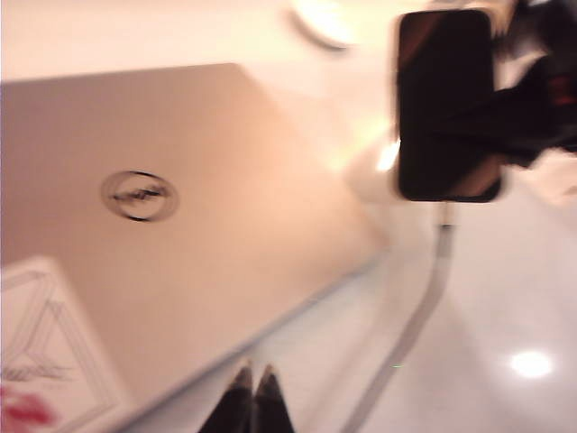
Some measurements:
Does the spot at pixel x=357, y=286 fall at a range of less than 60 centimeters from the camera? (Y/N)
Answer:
Y
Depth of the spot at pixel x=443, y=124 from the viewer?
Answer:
29.6 centimeters
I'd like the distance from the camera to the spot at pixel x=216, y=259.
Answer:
26.0 centimeters
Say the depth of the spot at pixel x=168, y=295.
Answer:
23.4 centimeters
